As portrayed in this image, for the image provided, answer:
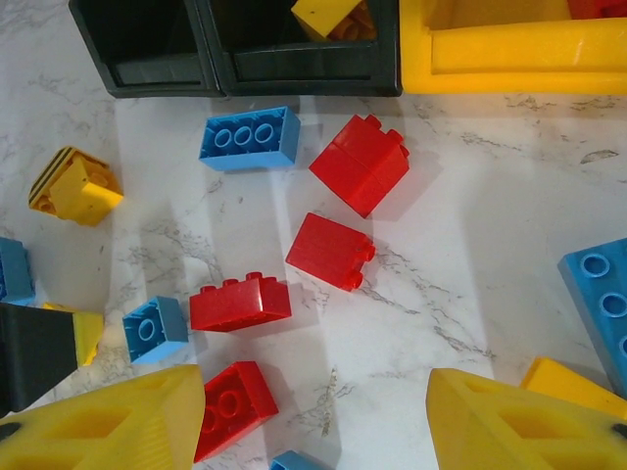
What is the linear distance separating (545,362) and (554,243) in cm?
6.2

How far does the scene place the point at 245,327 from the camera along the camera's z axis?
0.771 ft

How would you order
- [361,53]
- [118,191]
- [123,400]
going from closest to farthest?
[123,400], [361,53], [118,191]

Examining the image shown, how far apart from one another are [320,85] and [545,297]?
6.32 inches

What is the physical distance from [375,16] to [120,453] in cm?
20.1

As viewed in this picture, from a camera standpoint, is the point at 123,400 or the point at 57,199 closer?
the point at 123,400

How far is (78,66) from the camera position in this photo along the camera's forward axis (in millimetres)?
401

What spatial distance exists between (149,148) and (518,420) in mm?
321

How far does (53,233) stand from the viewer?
1.126ft

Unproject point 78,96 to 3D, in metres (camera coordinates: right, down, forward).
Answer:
(-0.236, -0.143, 0.385)

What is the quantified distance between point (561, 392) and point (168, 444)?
134mm

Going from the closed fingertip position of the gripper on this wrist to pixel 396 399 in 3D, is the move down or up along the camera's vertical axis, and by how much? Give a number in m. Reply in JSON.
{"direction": "down", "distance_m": 0.043}

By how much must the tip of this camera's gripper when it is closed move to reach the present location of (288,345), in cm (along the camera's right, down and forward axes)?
(-1.5, 2.5, 12.7)

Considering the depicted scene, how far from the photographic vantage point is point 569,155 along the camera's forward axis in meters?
0.185

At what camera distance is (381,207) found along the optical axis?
218 mm

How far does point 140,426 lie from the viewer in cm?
6.3

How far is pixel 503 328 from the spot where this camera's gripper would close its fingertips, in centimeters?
12.2

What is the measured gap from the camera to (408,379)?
0.621 ft

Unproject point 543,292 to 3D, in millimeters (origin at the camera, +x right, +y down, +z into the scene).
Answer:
(105, 25, 175)

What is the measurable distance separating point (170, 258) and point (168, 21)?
0.690 ft

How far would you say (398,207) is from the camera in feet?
0.703

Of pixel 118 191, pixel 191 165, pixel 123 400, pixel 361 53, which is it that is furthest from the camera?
pixel 118 191

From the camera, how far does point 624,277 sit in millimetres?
148

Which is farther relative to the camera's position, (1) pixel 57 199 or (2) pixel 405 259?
(1) pixel 57 199

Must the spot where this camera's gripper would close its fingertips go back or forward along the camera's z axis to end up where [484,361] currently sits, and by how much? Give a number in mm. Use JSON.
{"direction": "forward", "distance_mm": 84}

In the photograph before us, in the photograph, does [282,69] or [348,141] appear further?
[282,69]

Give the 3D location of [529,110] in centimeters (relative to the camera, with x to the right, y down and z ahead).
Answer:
(11.2, -6.6, 19.8)
